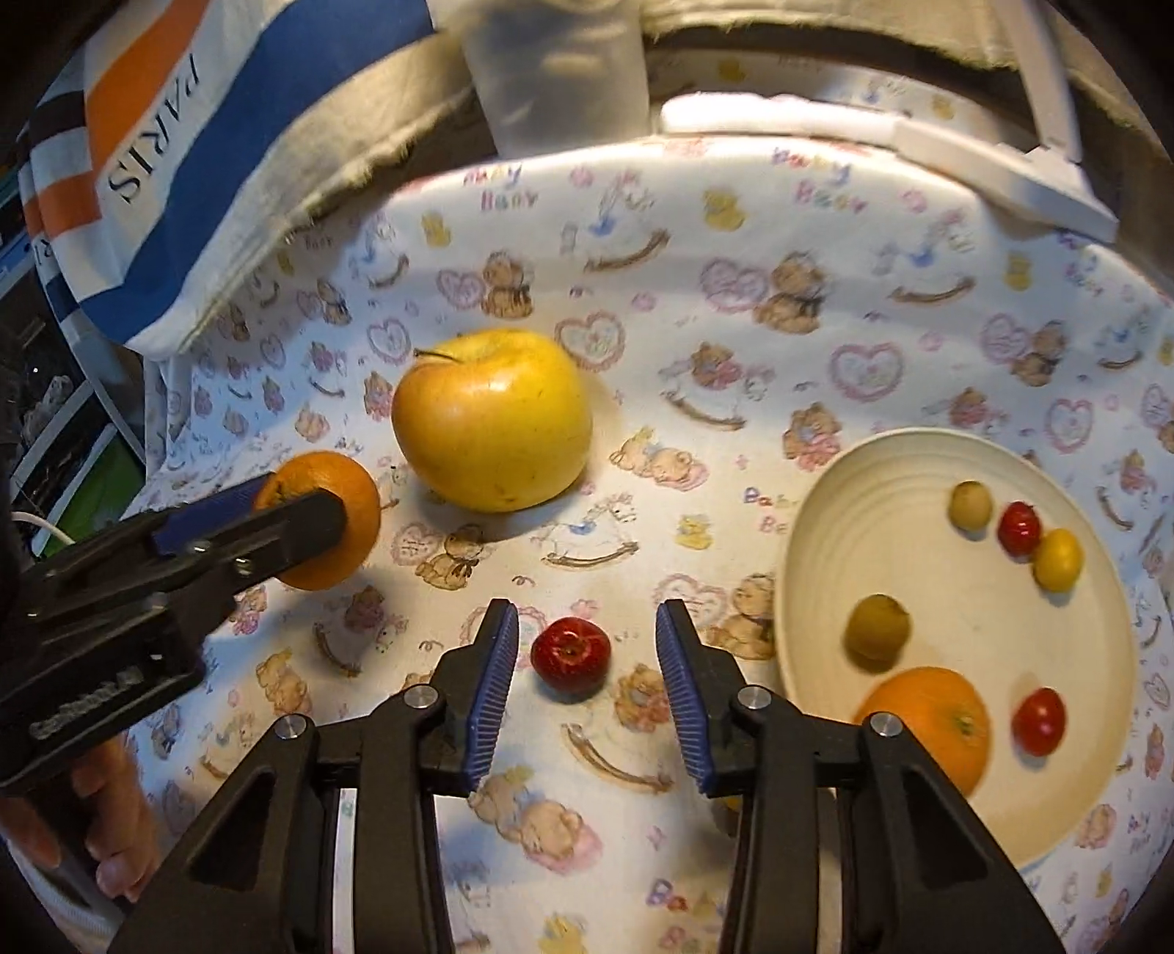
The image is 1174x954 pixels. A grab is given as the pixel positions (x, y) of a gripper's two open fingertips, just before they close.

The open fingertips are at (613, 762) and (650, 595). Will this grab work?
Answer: No

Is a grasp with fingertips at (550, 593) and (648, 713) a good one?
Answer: Yes

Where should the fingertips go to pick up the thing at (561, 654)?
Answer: [[513, 691], [638, 633]]

